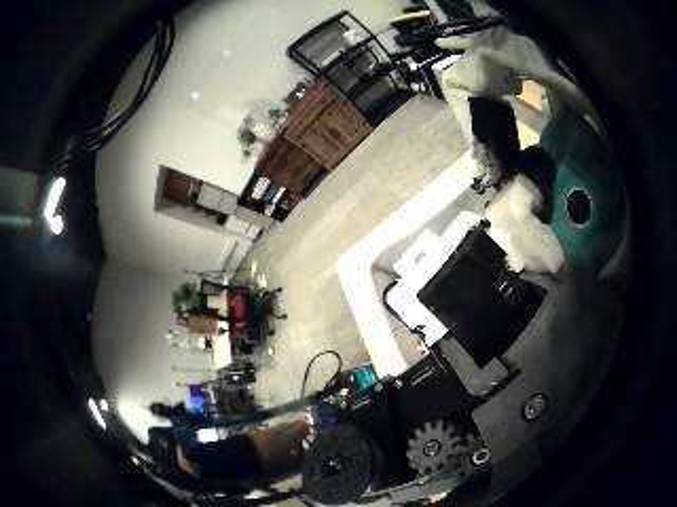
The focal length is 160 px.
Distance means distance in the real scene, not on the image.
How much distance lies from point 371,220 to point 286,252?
54.28 inches

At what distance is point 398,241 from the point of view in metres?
0.242

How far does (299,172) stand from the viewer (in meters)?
1.986

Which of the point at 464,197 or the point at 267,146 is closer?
the point at 464,197

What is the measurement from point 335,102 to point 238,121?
115.5cm

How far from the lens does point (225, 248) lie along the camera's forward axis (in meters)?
3.018

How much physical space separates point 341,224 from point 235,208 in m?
1.849

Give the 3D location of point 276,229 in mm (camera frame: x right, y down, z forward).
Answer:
(-1091, -355, 2723)

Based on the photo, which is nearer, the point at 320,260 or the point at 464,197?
the point at 464,197

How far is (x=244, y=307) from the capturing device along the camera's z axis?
1.677m

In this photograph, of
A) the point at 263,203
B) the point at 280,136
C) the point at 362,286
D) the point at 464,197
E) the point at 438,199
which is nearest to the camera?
the point at 464,197

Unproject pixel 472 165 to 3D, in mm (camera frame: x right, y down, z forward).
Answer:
(332, -206, 287)

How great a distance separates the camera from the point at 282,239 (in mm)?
2444

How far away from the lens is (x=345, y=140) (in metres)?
1.732

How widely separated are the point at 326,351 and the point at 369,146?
2041 millimetres

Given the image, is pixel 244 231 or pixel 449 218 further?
pixel 244 231

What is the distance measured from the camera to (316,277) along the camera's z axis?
66.59 inches

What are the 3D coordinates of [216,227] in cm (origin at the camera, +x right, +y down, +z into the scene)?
(-234.6, -43.0, 263.5)

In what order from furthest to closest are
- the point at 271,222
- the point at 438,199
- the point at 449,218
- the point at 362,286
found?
the point at 271,222
the point at 362,286
the point at 438,199
the point at 449,218

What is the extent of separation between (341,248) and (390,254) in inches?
50.74

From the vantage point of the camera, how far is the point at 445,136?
1026 millimetres

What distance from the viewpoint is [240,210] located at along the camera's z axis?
7.628 feet

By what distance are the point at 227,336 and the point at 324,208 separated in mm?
1976
